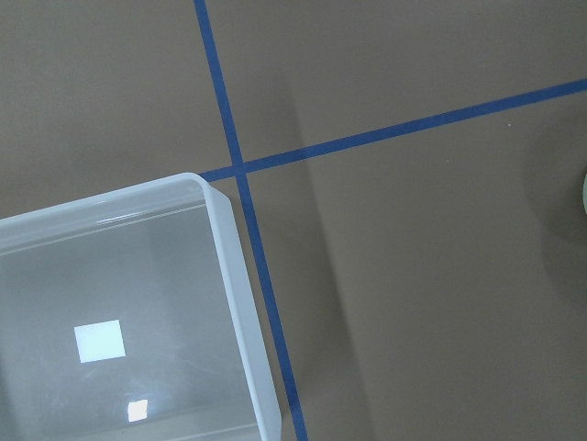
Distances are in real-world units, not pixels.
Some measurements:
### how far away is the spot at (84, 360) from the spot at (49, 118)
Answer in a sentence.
I get 9.1 inches.

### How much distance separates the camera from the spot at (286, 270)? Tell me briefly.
Roughly 15.4 inches from the viewpoint.

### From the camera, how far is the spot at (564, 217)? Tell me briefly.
About 14.7 inches from the camera.

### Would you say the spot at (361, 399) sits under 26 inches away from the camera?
yes

